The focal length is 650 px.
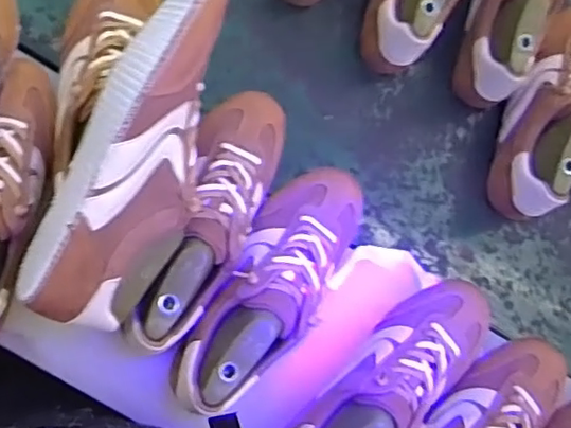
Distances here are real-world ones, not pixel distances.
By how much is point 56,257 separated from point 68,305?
4.1 cm

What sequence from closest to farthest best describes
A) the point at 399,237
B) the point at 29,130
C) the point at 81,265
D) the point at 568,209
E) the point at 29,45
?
1. the point at 81,265
2. the point at 29,130
3. the point at 29,45
4. the point at 399,237
5. the point at 568,209

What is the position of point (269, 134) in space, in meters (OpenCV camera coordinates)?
(-0.017, -0.071, 0.596)

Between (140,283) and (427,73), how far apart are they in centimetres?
43.4

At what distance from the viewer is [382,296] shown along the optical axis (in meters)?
0.669

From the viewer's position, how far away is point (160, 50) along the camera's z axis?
0.431 metres

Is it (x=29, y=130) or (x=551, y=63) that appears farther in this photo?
(x=551, y=63)

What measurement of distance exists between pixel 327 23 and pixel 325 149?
0.461 feet

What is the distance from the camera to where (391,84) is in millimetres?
755

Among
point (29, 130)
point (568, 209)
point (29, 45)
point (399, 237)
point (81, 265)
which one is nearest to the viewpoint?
point (81, 265)

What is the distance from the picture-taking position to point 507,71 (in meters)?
0.712

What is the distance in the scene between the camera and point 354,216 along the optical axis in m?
0.618

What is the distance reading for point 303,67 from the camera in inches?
28.63

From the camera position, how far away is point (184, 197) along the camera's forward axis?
47.5 cm

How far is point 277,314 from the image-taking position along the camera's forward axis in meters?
0.534

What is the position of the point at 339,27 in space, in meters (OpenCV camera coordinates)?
(0.054, -0.202, 0.738)

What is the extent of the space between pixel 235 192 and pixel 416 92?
29.8cm

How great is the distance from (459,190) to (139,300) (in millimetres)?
408

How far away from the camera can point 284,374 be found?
63.1 cm

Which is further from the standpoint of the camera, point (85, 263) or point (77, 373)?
point (77, 373)

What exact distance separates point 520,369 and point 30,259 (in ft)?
1.475

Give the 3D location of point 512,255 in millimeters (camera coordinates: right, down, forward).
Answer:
(241, 48, 765)
